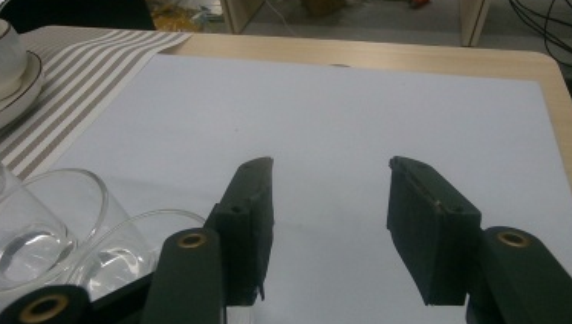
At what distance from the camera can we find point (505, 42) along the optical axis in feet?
5.00

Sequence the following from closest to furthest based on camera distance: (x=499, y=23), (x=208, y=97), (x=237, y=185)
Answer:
(x=237, y=185) → (x=208, y=97) → (x=499, y=23)

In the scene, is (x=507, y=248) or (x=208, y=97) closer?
(x=507, y=248)

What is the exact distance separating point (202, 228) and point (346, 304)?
167mm

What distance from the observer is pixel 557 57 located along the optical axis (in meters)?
1.40

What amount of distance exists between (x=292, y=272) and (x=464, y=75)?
27.5 cm

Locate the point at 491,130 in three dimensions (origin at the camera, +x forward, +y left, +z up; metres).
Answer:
(0.290, -0.185, 0.028)

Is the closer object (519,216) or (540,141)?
(519,216)

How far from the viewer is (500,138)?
28.2 cm

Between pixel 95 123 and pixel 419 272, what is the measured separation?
379 millimetres

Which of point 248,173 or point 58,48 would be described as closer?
point 248,173

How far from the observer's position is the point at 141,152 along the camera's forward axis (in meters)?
0.33

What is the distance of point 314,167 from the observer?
288 millimetres

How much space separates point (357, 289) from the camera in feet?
0.71

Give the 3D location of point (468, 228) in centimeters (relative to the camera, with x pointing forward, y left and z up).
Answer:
(6.8, -3.9, -1.4)

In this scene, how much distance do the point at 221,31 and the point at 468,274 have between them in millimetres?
1981

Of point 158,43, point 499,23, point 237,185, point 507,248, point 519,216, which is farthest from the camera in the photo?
point 499,23

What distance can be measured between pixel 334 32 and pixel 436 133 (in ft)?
5.33

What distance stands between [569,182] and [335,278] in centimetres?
21.7

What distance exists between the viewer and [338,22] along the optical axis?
6.045 ft

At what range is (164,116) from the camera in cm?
36.0

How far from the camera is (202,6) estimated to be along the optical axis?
6.556 feet

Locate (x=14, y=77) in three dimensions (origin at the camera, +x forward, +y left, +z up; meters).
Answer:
(0.389, 0.308, 0.096)
